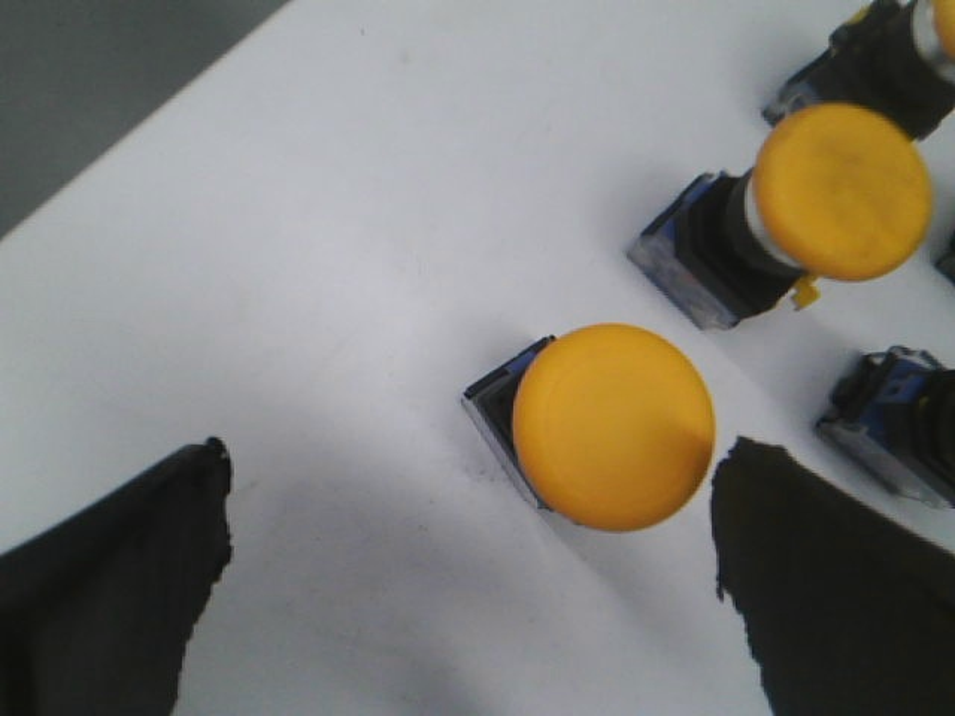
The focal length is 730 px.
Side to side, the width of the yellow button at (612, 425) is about 3.8 cm.
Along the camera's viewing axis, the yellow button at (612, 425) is 13.5 cm out.
